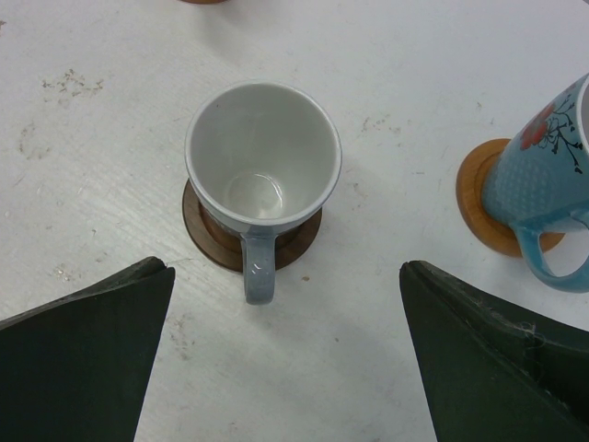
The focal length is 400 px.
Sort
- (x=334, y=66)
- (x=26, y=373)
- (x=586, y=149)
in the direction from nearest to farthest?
(x=26, y=373), (x=586, y=149), (x=334, y=66)

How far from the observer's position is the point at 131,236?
9.72 inches

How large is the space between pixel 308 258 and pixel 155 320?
0.139 metres

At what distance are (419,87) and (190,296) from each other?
0.230 m

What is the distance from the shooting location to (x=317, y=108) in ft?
0.602

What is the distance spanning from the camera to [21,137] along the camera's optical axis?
0.252 meters

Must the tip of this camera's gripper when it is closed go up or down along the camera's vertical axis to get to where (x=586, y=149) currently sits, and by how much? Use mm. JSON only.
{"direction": "up", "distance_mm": 51}

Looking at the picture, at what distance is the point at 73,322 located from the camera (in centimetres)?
8.6

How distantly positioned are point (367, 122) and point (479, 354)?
230 mm

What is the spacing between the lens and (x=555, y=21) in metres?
0.353

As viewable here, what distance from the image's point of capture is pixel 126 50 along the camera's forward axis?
27.9cm

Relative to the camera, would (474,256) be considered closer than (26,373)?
No

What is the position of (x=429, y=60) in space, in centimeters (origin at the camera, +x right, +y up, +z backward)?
(10.8, 12.9, -31.9)

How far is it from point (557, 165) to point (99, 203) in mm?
261

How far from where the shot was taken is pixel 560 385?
0.064 m

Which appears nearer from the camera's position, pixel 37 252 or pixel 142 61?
pixel 37 252

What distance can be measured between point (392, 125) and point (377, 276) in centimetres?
11.4

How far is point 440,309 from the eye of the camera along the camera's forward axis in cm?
11.4

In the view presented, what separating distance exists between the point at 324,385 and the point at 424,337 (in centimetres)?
13.3

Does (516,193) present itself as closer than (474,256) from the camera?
Yes

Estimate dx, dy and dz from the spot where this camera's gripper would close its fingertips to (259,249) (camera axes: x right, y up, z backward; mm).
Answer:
(-12, 5, -32)

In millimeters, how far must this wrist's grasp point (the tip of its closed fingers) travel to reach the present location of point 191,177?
54

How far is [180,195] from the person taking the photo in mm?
259

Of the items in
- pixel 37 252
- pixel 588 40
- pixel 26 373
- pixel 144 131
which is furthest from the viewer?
pixel 588 40

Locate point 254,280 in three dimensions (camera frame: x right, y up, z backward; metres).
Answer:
(-0.018, -0.027, -0.183)

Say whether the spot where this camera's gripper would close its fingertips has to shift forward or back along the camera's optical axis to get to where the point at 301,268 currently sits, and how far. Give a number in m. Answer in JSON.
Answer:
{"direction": "forward", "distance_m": 0.109}

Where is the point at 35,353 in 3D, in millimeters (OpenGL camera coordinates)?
(-47, -24, -71)
